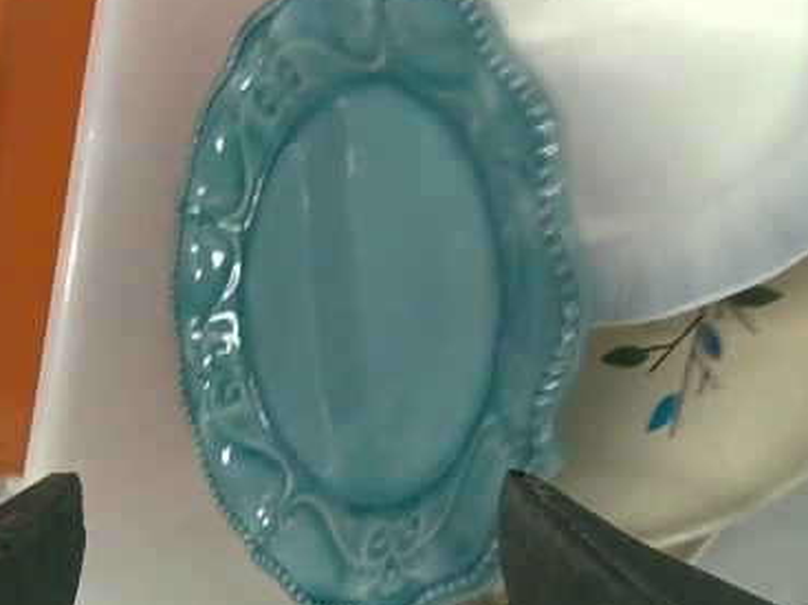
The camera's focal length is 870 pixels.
hmm, the light blue plate at 377,295... left of my hand or right?
Answer:
right
For the cream plate at 705,410, what's the left/right correction for the gripper in m? A rough figure will do. Just the number. Positive means right.
Answer:
0.12
Is the white plate at 754,20 within a radius of 0.09 m around the gripper fingertips?
Answer:
no
Quick one: depth of the light blue plate at 377,295 in m? A rough figure will do. Just the number.
Answer:
0.27
how far forward along the approach axis is the cream plate at 705,410 relative to the finger tips
(in m) A rough figure will do. Just the number.
Answer:
0.07
